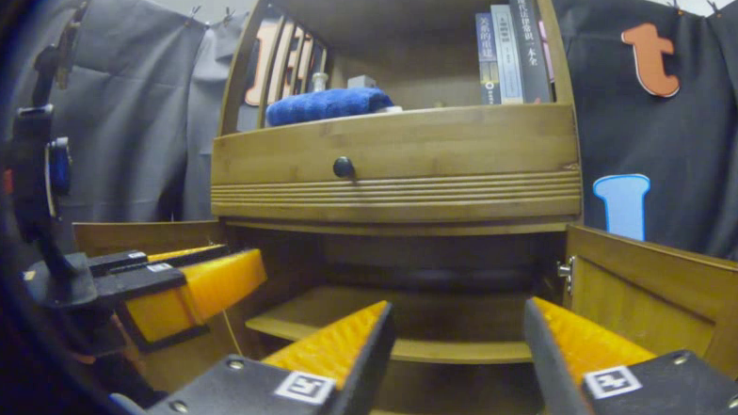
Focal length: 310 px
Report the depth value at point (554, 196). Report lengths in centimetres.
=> 26.1 cm.
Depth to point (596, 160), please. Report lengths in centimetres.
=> 56.2 cm.
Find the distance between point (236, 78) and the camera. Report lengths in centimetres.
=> 49.9 cm.
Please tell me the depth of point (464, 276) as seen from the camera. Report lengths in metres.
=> 0.620 m.
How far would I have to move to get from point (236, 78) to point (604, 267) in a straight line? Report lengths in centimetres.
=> 64.1 cm.
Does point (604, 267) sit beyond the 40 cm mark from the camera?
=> No.
